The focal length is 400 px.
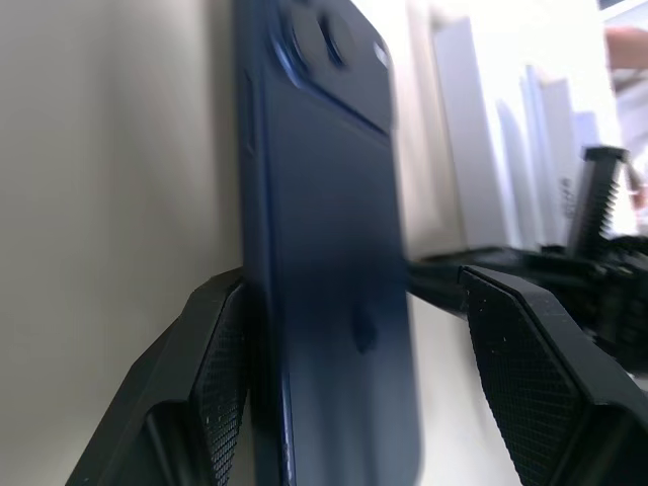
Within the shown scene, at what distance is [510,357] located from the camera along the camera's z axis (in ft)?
0.247

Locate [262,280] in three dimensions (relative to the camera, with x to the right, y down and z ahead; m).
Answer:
(-0.012, 0.008, 0.083)

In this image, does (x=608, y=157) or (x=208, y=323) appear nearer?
(x=208, y=323)

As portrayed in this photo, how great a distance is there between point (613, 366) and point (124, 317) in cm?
8.8

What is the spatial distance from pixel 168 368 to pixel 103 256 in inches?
1.26

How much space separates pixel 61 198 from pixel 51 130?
0.014 meters

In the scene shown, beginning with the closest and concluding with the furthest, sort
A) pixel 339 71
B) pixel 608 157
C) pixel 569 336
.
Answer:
pixel 569 336, pixel 339 71, pixel 608 157

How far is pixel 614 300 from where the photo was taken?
5.76 inches

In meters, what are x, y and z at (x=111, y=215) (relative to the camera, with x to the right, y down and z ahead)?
(-0.043, -0.006, 0.082)

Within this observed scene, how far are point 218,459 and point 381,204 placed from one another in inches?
3.79

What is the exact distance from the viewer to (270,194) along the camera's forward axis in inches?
3.42

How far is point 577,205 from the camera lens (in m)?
0.168

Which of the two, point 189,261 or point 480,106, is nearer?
point 189,261

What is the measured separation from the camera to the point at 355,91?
128 millimetres

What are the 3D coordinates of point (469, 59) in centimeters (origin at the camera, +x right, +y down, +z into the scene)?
(7.9, -9.9, 21.2)

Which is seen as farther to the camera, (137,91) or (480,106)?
(480,106)

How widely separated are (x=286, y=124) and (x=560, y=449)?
0.083 meters

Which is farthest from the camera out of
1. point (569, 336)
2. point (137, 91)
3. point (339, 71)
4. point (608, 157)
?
point (608, 157)

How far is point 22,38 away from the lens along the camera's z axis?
0.246ft

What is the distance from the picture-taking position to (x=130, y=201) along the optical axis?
0.277 ft

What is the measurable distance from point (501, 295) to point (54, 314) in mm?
86

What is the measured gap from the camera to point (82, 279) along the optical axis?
0.253 feet

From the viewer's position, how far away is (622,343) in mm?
145
